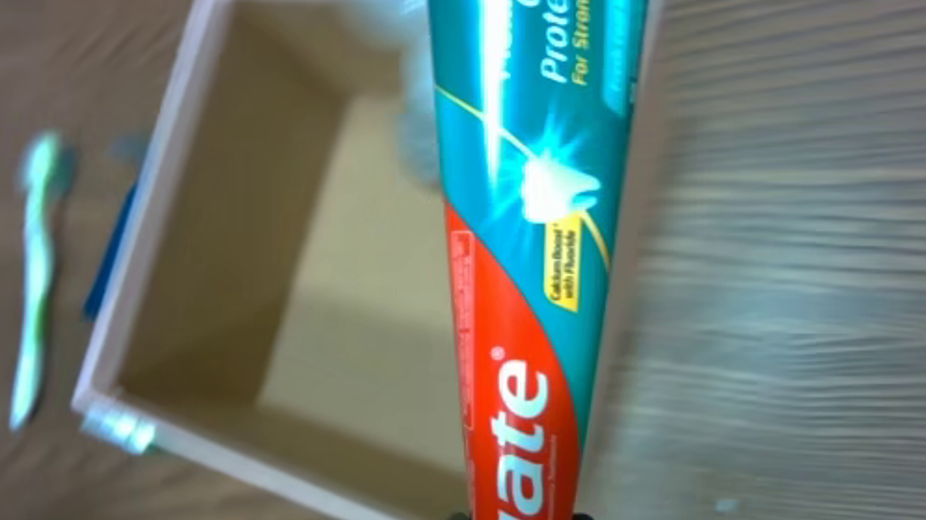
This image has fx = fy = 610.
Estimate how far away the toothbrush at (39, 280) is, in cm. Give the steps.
Real span ≈ 18.1 cm
Edges: (34, 409), (45, 132)
Apparent span = sqrt((45 - 34)^2 + (409 - 132)^2) = 277 px
Depth = focal length * real span / apparent span = 610 * 18.1 / 277 = 39.9 cm
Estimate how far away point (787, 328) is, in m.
0.259
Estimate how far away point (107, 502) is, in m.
0.360
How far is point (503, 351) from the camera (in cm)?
7.1
